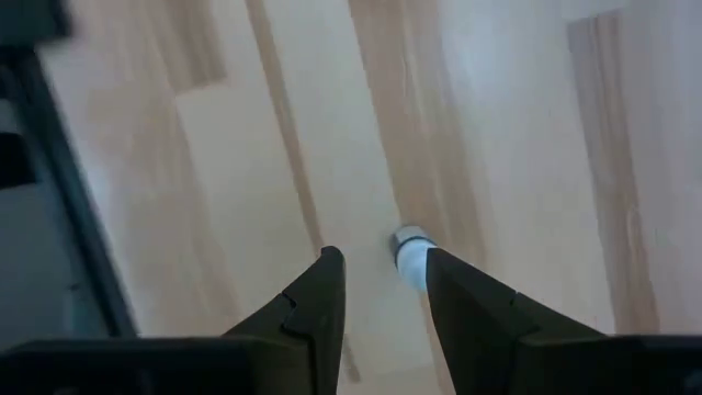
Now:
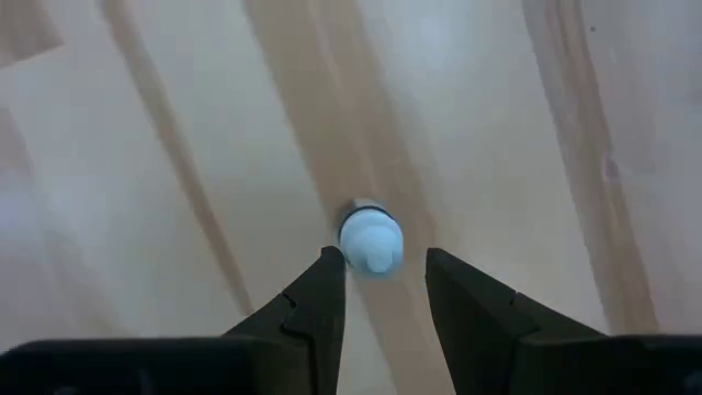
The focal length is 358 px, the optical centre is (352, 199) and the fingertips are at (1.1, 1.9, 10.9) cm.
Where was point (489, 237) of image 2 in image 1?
[525, 259]
